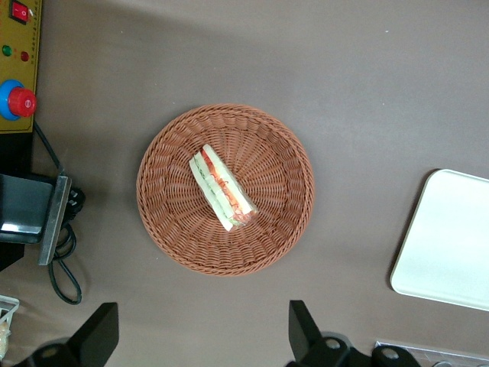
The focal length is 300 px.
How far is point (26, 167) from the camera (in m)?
0.505
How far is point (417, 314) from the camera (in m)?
0.627
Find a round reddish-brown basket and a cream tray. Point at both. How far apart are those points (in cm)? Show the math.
Round reddish-brown basket: pixel (169, 229), depth: about 52.3 cm
Cream tray: pixel (450, 245), depth: about 59.7 cm
Difference across the image: about 55.2 cm
Depth difference = 59.7 - 52.3 = 7.4 cm
Distance = sqrt(difference across the image^2 + depth difference^2) = sqrt(55.2^2 + 7.4^2) = 55.7 cm
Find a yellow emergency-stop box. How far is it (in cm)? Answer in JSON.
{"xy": [20, 69], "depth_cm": 43.1}
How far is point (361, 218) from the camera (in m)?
0.576
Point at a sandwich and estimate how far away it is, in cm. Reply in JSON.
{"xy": [221, 189], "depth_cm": 44.6}
